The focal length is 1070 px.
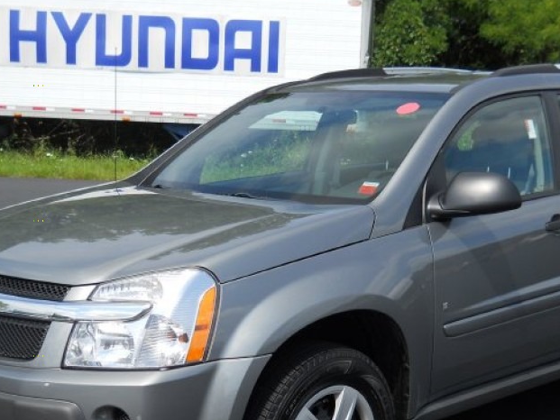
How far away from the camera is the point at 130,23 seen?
66.7 ft

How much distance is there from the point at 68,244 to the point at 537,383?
2.26 meters

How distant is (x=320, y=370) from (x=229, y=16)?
667 inches

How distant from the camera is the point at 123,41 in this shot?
66.8 feet

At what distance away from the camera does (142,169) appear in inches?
218

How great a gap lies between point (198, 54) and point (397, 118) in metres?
15.7

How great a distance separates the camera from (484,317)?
443 cm

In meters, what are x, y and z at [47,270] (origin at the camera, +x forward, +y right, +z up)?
(3.66, -0.79, -0.21)

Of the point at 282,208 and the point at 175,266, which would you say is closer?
the point at 175,266

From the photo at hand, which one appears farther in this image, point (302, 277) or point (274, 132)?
point (274, 132)

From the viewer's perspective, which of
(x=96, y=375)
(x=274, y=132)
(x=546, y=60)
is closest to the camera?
(x=96, y=375)

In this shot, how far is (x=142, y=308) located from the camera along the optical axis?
138 inches

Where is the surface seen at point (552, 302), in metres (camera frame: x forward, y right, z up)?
(4.76, 1.23, -0.42)

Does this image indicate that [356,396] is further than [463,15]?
No

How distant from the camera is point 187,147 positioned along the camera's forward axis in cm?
548

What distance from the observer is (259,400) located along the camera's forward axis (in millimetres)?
3660

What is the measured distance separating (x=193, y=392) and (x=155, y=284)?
0.39 m

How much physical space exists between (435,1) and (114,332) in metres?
23.9

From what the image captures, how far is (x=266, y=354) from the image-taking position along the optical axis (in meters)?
3.60

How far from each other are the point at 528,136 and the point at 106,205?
197cm

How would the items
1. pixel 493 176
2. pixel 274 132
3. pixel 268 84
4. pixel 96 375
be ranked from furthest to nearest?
pixel 268 84, pixel 274 132, pixel 493 176, pixel 96 375

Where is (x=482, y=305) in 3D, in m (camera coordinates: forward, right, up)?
(4.42, 0.85, -0.40)

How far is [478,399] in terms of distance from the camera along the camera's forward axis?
452cm
